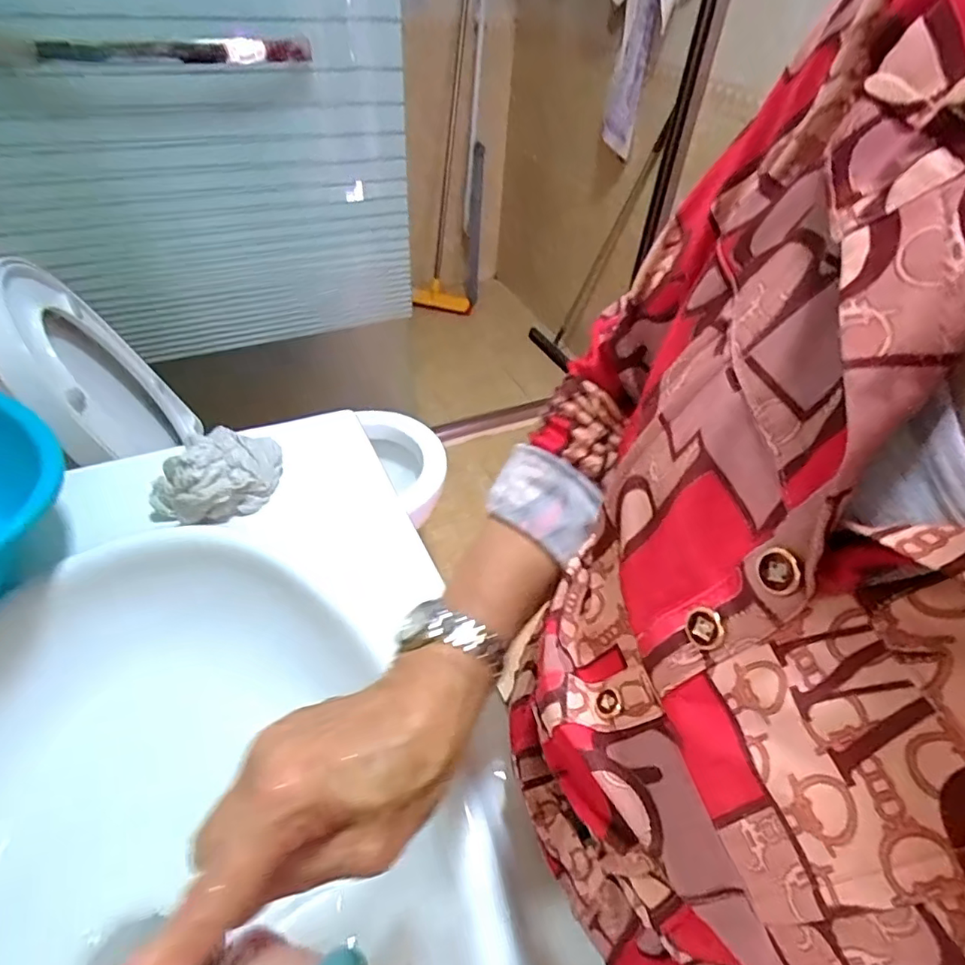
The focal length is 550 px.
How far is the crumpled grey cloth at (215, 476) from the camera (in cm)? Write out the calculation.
Edges: (151, 484), (279, 483)
Physical size ≈ 11.4 cm
Apparent size = √((279 − 151)² + (484 − 483)²) = 128 px
Distance = focal length × physical size / apparent size = 550 × 11.4 / 128 = 49.0 cm
